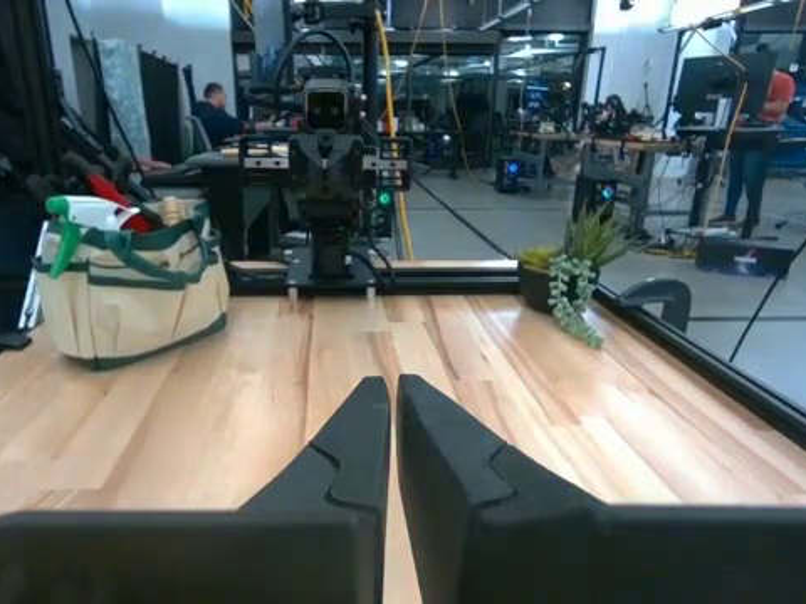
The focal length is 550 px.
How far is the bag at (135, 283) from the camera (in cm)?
53.5
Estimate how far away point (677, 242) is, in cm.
436.8
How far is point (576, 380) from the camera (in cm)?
52.6
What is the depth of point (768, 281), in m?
3.66
